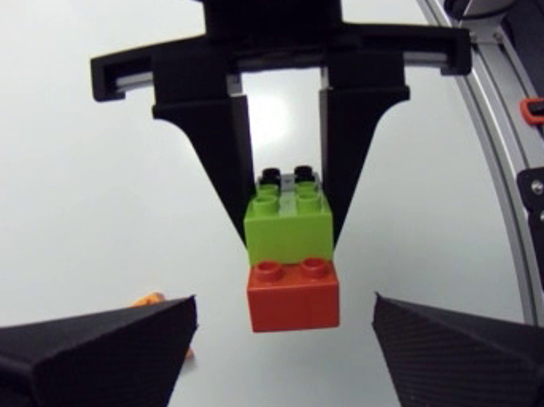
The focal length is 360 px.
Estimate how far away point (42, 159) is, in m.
0.365
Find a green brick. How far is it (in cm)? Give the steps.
Location: (290, 228)
Edge pixels: (245, 225), (331, 221)
Apparent size = √((331 - 245)² + (225 - 221)²) = 86 px
Physical size ≈ 3.0 cm
Depth = focal length · physical size / apparent size = 360 · 3.0 / 86 = 12.6 cm
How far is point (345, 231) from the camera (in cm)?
32.3
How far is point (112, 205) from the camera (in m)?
0.343
